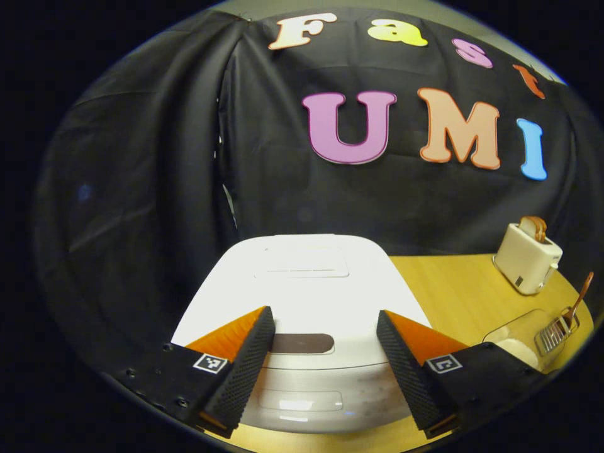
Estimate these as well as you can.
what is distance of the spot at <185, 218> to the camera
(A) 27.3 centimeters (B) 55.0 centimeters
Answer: (B)
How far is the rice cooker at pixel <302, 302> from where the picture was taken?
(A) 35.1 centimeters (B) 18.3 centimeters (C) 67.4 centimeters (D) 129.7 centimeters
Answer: (B)
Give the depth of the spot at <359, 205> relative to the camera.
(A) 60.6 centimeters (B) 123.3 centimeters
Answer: (A)
